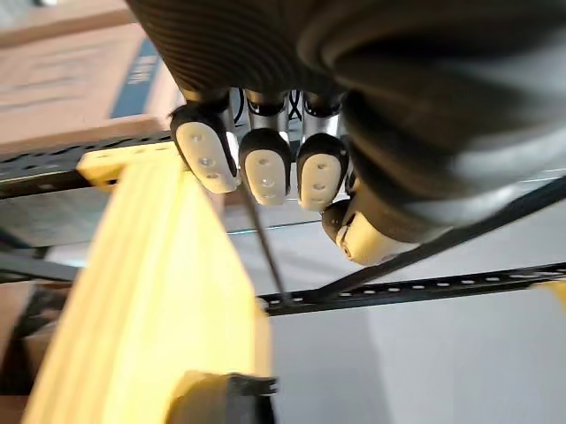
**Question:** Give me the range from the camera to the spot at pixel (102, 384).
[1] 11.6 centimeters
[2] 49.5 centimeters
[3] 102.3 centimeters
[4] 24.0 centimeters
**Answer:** 1

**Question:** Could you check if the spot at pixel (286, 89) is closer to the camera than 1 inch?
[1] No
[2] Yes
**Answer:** 1

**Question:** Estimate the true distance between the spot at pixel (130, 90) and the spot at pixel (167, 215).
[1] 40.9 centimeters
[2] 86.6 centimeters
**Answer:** 1

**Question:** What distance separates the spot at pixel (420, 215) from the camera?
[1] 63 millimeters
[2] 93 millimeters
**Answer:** 1

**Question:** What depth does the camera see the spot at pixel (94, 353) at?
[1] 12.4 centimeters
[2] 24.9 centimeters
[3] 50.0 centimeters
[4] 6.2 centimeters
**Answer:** 1

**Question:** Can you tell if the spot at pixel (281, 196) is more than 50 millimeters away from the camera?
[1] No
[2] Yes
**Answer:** 2

